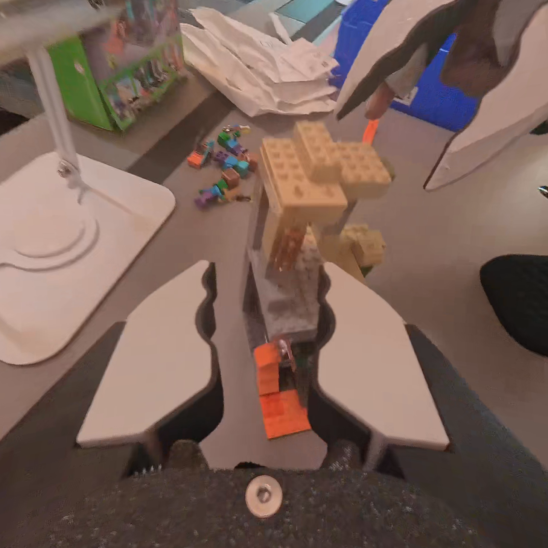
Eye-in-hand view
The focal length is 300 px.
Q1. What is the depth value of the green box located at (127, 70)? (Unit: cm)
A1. 38.2 cm.

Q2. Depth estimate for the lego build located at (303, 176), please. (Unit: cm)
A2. 14.9 cm.

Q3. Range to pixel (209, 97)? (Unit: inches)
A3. 19.1 in.

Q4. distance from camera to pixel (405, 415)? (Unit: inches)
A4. 2.6 in.

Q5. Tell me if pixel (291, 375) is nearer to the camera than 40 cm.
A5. Yes.

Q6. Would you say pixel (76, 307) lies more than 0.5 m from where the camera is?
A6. No.

